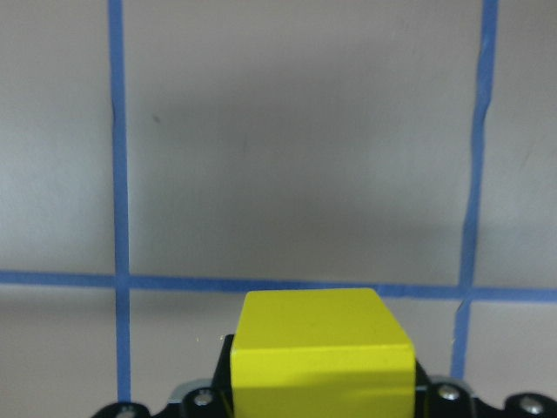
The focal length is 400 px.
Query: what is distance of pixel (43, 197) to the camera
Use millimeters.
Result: 285 mm
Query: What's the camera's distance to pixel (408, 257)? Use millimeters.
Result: 280 mm
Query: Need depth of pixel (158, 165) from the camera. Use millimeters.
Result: 280 mm
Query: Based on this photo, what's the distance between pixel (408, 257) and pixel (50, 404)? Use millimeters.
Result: 285 mm
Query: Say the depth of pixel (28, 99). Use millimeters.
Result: 279 mm
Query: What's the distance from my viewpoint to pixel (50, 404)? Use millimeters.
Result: 300 mm
